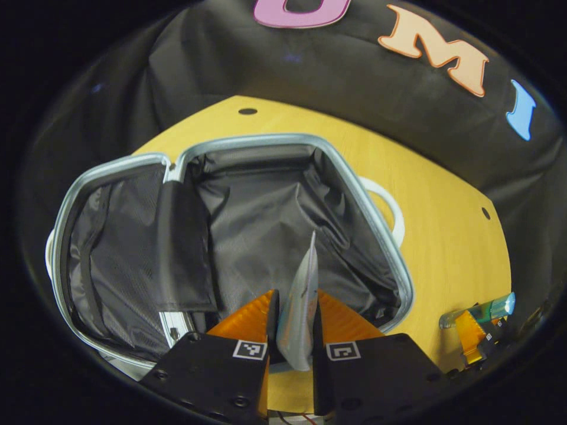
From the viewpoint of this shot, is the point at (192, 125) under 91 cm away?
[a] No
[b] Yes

[b]

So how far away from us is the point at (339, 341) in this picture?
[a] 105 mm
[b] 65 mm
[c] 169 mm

[b]

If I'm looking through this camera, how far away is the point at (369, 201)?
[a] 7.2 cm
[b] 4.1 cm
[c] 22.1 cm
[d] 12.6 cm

[c]

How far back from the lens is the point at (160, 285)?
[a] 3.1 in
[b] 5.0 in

[b]

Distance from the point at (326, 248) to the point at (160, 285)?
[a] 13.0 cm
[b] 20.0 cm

[b]

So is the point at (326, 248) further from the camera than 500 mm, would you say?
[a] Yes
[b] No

[b]

